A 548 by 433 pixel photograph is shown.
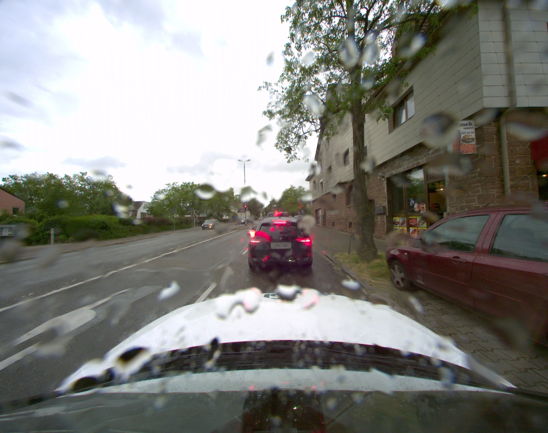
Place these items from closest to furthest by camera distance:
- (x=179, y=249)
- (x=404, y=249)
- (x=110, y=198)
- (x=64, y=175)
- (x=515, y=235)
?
(x=515, y=235), (x=404, y=249), (x=179, y=249), (x=110, y=198), (x=64, y=175)

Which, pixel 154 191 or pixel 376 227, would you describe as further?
pixel 154 191

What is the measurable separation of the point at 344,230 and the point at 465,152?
1035cm

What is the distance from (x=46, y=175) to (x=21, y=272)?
238 feet

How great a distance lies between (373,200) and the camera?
37.8 ft

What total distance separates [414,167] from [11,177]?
262ft

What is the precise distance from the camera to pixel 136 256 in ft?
27.5

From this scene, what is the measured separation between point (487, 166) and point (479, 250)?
4502 millimetres

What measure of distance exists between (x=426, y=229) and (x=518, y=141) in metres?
4.87

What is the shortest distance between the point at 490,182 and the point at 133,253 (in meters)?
12.7

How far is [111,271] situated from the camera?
5.91 m

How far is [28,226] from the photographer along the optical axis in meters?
16.7

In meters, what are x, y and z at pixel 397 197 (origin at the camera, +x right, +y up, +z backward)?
(5.50, 0.79, -9.42)

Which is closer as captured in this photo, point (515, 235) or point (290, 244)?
point (515, 235)

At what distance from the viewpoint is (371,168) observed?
10.7 m

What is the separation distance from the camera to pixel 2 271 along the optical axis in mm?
7059

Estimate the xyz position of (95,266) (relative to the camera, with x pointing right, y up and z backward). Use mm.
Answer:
(-6066, -1686, -6813)

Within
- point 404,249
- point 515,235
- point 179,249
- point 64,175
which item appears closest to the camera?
point 515,235

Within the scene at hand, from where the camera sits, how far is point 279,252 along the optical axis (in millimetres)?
5357

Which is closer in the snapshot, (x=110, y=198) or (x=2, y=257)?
(x=2, y=257)

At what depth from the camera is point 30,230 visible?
16.7 meters

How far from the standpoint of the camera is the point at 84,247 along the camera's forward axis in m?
13.0

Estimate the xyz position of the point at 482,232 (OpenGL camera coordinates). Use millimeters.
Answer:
(2404, -197, -2408)
